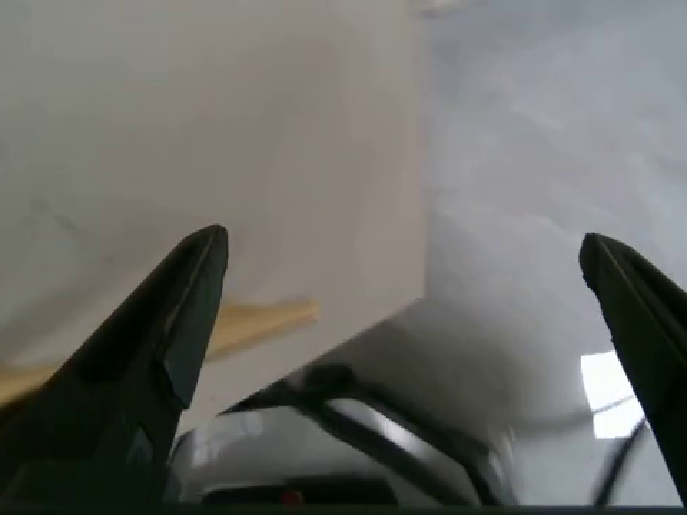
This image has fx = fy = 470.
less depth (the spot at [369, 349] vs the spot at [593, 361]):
The spot at [593, 361]
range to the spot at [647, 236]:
62.7 centimeters
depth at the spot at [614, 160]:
63.8 centimeters
